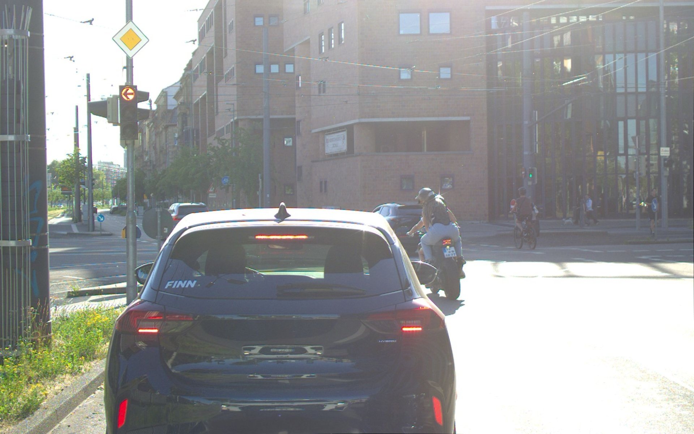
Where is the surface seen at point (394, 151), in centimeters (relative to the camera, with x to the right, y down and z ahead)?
(301, -366, 7491)

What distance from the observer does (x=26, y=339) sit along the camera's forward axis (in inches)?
425

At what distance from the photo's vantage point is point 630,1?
244 feet

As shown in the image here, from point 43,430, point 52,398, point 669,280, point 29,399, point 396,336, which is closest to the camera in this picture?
point 396,336

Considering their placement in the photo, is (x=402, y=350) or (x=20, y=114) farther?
(x=20, y=114)

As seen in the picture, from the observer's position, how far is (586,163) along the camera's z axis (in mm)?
72632

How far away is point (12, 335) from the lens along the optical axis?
10.8m

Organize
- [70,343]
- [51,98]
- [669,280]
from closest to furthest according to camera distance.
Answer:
1. [51,98]
2. [70,343]
3. [669,280]

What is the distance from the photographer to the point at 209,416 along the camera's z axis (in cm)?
556

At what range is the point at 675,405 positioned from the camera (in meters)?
9.16

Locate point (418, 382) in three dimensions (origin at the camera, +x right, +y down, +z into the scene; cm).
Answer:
(34, 78, 570)

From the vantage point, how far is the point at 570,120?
73.0m

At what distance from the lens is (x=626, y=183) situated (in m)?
71.9

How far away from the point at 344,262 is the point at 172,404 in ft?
3.44

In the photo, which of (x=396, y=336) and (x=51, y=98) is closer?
(x=396, y=336)

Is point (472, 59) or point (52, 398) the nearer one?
point (52, 398)

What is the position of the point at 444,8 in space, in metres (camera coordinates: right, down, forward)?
(5.99, -12.20, 74.71)

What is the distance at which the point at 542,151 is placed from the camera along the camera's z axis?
6674cm

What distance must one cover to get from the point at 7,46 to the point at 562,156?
210 feet

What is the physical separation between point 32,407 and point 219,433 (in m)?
3.44

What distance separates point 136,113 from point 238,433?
1317 centimetres

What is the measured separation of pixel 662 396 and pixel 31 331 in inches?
211

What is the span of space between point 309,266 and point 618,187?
68.1 meters
